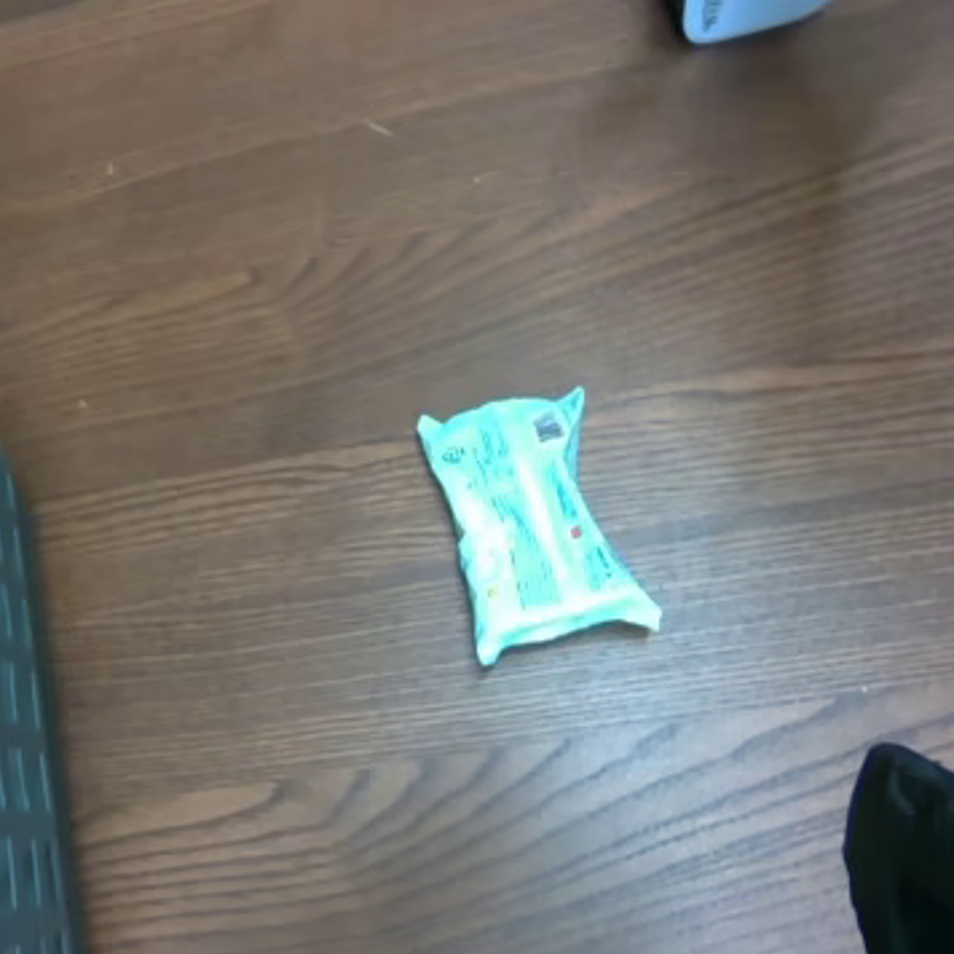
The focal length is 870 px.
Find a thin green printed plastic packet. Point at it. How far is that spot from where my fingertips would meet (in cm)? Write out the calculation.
Where the fingertips would meet: at (364, 792), depth ~ 9.5 cm
Thin green printed plastic packet: at (550, 585), depth ~ 39.1 cm
Forward = object depth - fingertip depth = 39.1 - 9.5 = 29.6 cm
Right of the fingertips ~ 8.0 cm
Down from the fingertips ~ 1.2 cm
Distance = sqrt(forward**2 + right**2 + down**2) = sqrt(29.6**2 + 8.0**2 + 1.2**2) = 30.7 cm
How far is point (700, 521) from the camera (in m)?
0.417
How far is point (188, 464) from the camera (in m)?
0.470
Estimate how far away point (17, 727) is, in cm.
36.1
